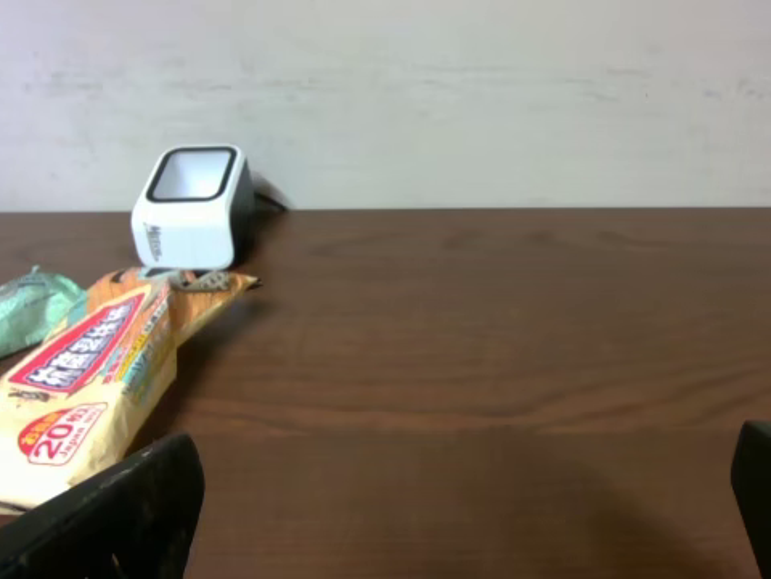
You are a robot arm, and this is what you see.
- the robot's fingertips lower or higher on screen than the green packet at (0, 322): Lower.
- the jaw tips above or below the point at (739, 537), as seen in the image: Above.
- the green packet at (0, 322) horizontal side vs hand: Left.
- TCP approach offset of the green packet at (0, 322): 25.2 centimeters.
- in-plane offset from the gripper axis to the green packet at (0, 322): Left by 33.0 centimeters, down by 10.5 centimeters.
